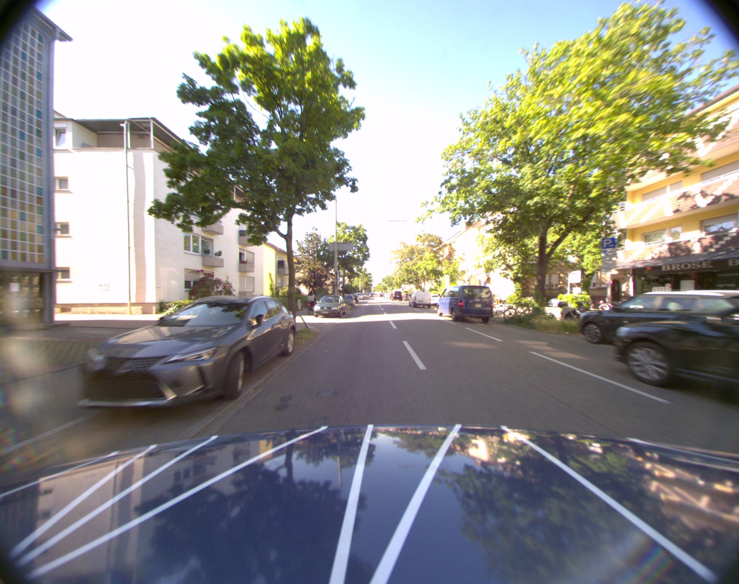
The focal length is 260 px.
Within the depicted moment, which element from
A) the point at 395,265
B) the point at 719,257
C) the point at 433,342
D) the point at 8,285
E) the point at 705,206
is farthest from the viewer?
the point at 395,265

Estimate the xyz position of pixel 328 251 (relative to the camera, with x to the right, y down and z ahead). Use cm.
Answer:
(-398, -409, 2431)

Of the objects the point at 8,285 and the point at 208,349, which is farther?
the point at 8,285

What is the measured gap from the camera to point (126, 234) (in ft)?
52.6

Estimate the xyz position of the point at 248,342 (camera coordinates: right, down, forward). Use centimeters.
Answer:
(-204, 79, 433)

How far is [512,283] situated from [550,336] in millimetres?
21046

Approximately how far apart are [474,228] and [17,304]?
4965cm

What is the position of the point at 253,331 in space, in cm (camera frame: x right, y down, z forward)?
(-205, 63, 453)

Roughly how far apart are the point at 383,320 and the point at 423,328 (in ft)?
12.9

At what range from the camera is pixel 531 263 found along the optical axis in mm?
26301

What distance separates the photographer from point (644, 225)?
18283mm

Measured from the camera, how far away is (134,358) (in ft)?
10.6

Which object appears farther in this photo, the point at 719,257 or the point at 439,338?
the point at 719,257

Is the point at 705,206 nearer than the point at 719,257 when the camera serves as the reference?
No

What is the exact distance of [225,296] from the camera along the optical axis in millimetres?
20338

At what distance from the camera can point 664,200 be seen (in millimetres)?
15668

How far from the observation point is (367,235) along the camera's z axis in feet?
86.0

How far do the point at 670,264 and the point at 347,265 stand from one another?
21.6 metres

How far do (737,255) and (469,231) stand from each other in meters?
37.2

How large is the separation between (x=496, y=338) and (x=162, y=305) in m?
19.5

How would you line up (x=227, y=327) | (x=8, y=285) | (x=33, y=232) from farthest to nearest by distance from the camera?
1. (x=33, y=232)
2. (x=8, y=285)
3. (x=227, y=327)

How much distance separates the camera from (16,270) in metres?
9.46

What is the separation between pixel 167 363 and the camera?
318cm
